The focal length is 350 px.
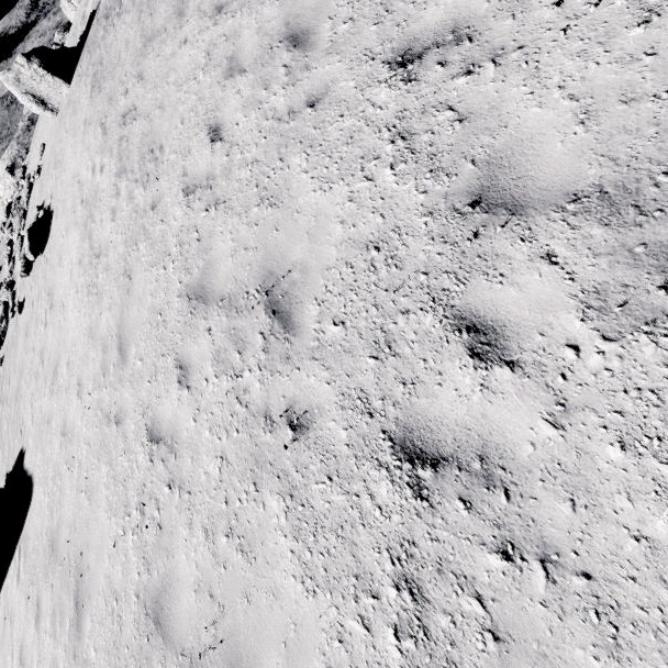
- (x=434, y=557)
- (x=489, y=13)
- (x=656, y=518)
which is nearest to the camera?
(x=656, y=518)

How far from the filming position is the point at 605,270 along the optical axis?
2.42 m

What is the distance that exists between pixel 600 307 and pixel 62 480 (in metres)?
9.36

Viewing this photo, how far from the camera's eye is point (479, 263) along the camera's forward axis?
9.66ft

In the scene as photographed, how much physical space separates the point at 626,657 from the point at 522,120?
3797mm

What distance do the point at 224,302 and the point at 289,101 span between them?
304cm

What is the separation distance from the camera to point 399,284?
3.35 metres

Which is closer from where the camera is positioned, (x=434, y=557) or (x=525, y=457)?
(x=525, y=457)

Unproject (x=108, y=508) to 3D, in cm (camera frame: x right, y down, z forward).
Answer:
(-361, 279, 567)

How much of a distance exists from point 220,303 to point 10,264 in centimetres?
2056

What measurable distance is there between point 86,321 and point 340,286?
7.36 m

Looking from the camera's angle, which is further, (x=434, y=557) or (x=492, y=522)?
(x=434, y=557)

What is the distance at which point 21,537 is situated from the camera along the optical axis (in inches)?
326

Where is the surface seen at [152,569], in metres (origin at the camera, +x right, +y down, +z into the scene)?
(-2.35, 3.06, 4.58)

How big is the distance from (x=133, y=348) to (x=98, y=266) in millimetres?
3535

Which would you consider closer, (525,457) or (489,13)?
(525,457)

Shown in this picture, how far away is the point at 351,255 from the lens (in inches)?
148

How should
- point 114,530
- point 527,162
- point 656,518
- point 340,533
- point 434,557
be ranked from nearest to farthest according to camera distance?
point 656,518 → point 434,557 → point 527,162 → point 340,533 → point 114,530

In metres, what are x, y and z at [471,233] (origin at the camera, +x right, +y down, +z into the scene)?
(1.20, -0.87, 3.04)

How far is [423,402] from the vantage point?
2.97m

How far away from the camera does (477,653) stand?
238 centimetres

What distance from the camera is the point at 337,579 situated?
3.07 meters

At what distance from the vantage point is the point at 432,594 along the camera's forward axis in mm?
2612
